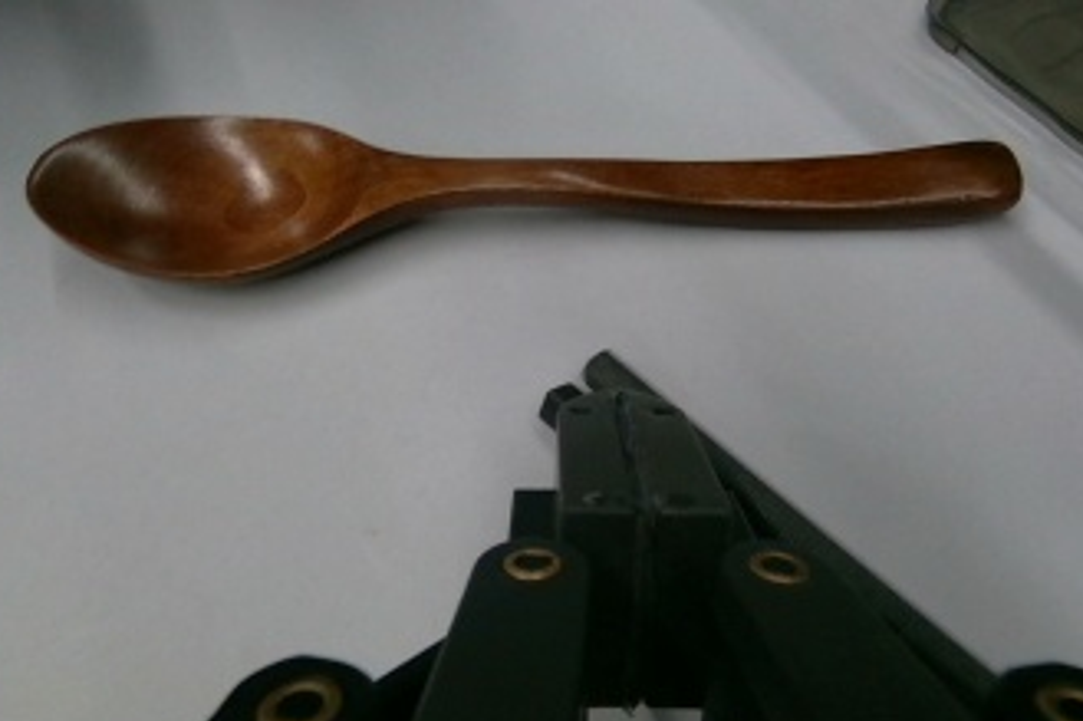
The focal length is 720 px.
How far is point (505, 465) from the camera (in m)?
0.117
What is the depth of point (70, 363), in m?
0.137
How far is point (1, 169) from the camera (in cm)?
16.7
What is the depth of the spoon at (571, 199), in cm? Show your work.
Physical span ≈ 17.9 cm
Edge pixels: (31, 199), (1015, 199)
Span in pixels = 1015 - 31 = 984 px
Depth = focal length · physical span / span in pixels = 720 · 17.9 / 984 = 13.1 cm
